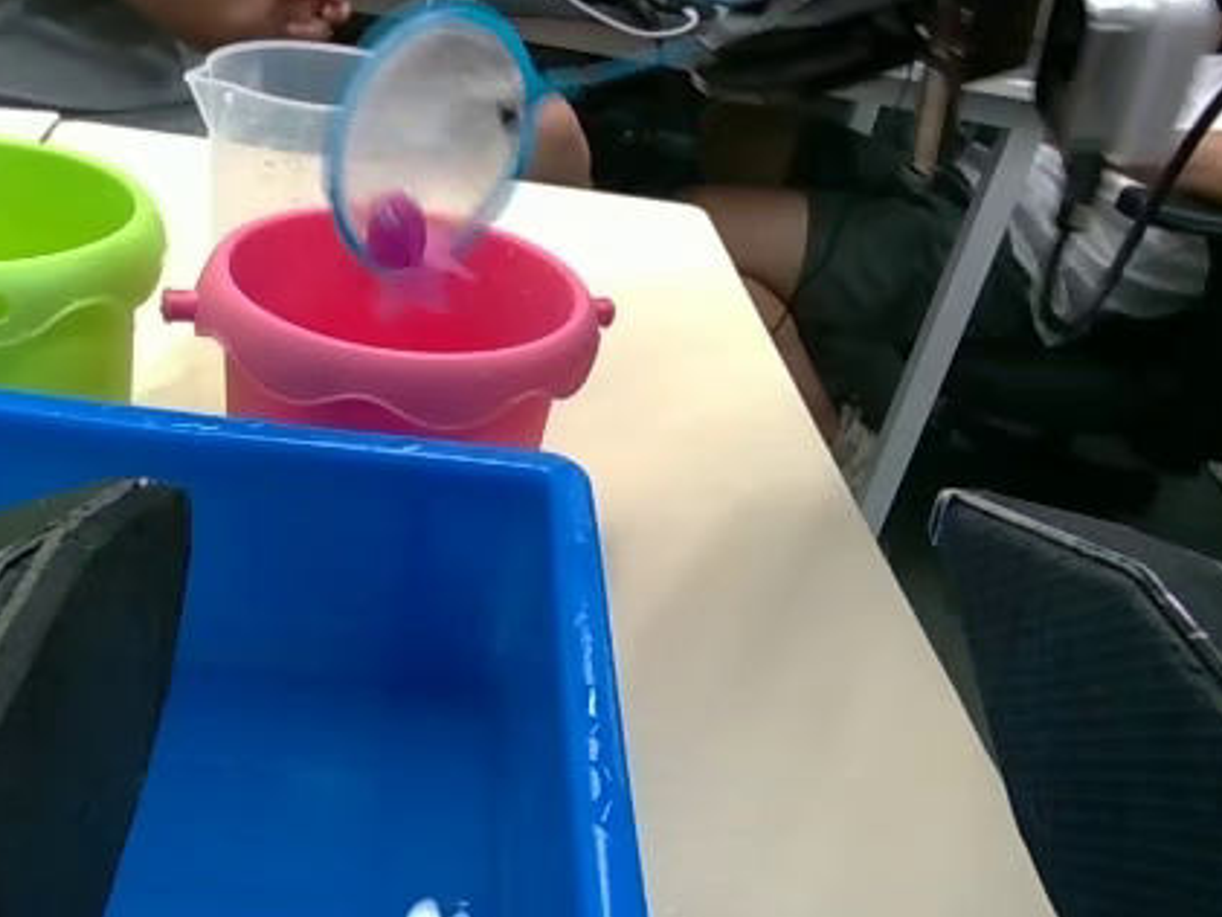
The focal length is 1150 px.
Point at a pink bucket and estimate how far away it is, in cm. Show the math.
Position in the image: (320, 343)
Endpoints: (163, 303), (596, 348)
Size in the image = √((596 − 163)² + (348 − 303)²) = 435 px
Physical size ≈ 12.5 cm
Distance = focal length × physical size / size in the image = 1150 × 12.5 / 435 = 33.0 cm
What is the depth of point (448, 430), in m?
0.303
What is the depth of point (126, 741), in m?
0.080
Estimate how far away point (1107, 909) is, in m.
0.073
